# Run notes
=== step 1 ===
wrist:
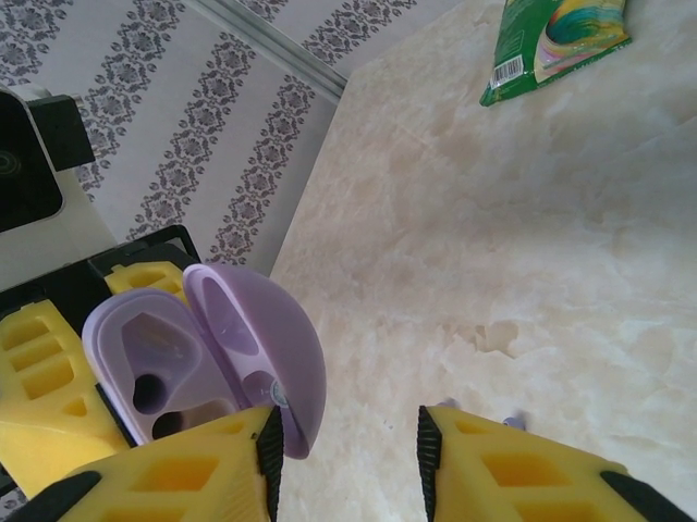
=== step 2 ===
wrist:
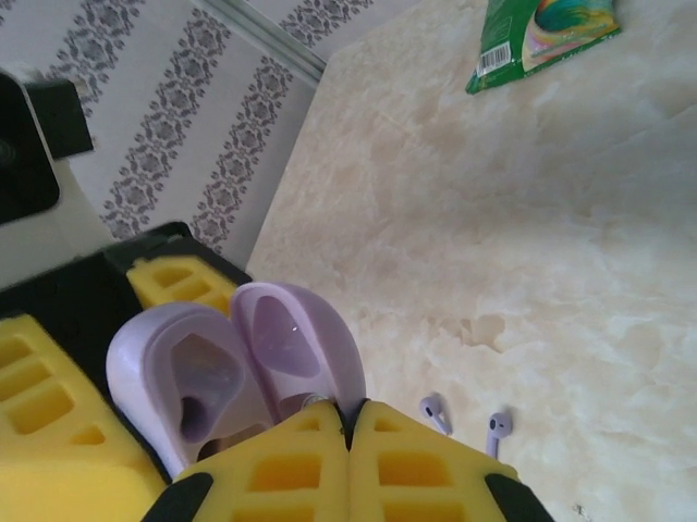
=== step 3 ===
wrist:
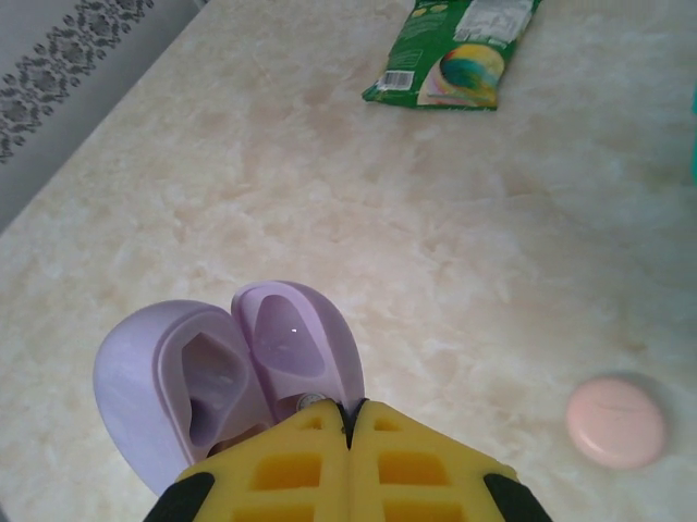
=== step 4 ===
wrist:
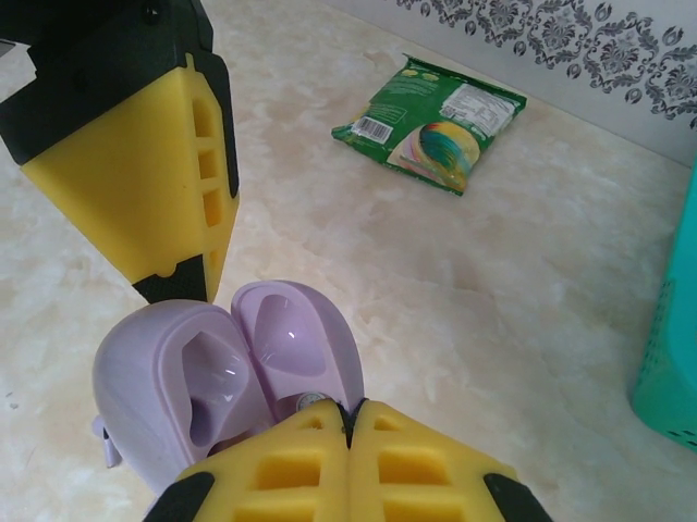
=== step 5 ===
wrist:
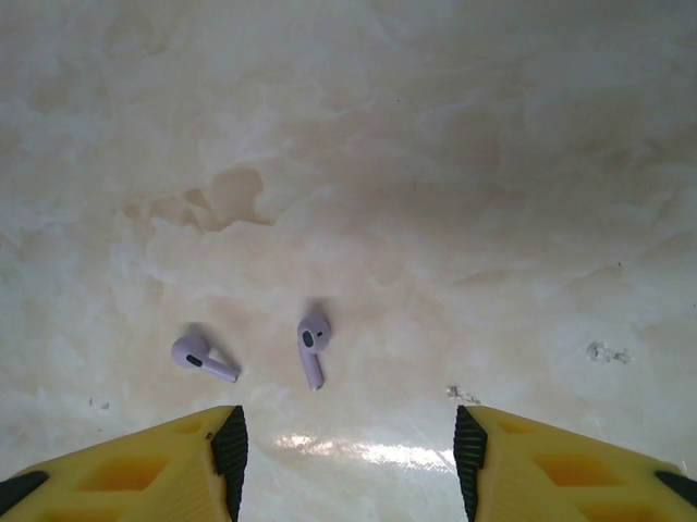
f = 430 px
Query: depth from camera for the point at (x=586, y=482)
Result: About 0.069 meters
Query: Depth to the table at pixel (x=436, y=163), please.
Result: About 0.164 meters
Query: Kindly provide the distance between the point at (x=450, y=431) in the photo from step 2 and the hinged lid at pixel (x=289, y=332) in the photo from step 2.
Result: About 0.260 meters
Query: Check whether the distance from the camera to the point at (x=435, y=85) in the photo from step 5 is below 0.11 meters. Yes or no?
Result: No
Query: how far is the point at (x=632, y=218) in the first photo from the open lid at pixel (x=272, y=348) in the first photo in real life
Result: About 0.278 meters
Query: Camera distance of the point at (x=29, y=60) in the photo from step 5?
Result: About 0.216 meters
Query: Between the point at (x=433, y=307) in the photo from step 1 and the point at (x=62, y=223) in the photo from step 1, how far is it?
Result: About 0.306 meters
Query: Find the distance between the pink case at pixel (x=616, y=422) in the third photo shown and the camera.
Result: About 0.231 meters
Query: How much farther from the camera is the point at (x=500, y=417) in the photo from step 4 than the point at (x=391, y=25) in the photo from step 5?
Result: 0.111 meters
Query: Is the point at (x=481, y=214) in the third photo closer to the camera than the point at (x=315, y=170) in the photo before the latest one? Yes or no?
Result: Yes
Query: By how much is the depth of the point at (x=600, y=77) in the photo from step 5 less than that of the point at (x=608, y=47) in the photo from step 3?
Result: 0.229 meters
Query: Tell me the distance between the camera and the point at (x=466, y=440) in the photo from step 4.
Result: About 0.266 meters
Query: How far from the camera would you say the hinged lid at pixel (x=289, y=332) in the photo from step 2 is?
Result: About 0.091 meters
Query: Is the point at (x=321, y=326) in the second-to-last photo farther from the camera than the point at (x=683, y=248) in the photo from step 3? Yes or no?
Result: No
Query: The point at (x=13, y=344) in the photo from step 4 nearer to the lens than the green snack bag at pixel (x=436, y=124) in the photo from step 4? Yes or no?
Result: Yes
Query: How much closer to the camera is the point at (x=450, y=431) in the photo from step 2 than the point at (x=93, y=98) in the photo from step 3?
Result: 0.357 meters
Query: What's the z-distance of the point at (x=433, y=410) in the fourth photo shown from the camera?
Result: About 0.277 meters
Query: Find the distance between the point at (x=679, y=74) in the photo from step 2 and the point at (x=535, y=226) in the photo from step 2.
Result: About 0.128 meters
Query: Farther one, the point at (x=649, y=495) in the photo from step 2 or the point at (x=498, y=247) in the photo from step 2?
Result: The point at (x=498, y=247) in the photo from step 2
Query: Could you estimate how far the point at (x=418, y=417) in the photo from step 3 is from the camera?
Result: About 0.288 meters
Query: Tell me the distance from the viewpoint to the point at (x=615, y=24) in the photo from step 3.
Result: About 0.385 meters
